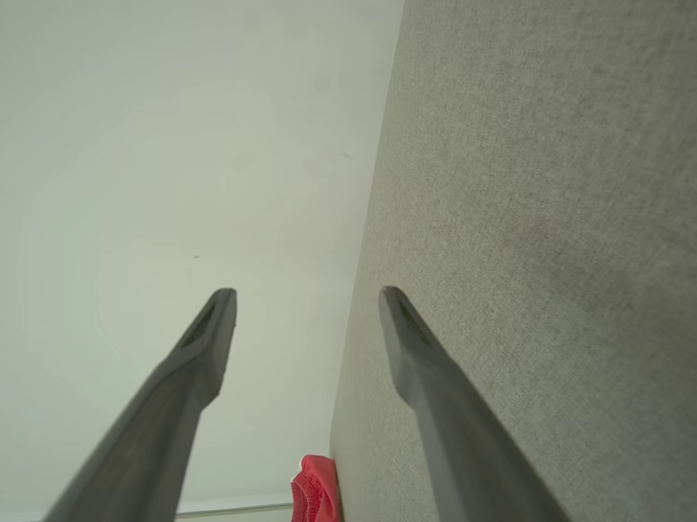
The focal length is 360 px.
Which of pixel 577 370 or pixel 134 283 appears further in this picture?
pixel 134 283

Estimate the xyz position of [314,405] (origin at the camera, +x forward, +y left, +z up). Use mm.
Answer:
(826, 81, -340)

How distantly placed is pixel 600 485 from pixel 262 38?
0.510 meters

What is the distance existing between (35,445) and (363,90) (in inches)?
41.56

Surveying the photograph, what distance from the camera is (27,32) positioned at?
1.251 ft

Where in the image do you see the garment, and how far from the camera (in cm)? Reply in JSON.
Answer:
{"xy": [314, 493], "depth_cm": 53.4}

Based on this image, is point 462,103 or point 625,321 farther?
point 462,103

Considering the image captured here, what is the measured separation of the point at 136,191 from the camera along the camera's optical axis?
1.666ft

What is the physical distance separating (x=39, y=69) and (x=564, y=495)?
0.640 m

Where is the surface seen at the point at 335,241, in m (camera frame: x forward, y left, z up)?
(0.601, 0.024, 0.032)

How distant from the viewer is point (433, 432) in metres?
0.071

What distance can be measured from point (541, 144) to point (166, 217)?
0.531 m

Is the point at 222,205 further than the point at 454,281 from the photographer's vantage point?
Yes

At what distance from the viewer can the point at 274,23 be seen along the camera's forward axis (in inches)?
16.77

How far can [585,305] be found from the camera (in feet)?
0.435

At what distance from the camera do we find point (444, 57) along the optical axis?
0.239 meters

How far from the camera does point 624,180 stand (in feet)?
0.385

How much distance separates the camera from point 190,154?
0.493m
